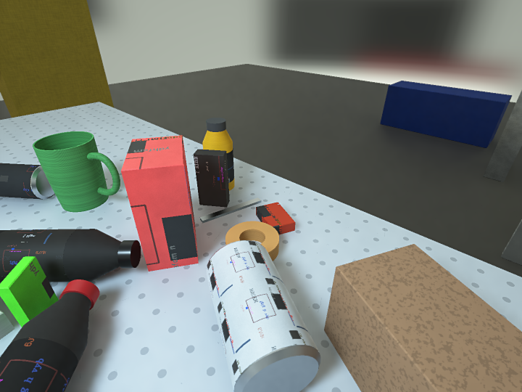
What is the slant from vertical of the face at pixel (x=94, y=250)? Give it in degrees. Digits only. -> 47
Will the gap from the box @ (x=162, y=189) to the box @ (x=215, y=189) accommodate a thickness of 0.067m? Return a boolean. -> False
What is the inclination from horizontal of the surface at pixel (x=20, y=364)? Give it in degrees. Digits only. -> 12
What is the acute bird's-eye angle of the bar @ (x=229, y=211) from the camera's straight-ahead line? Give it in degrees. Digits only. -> 57
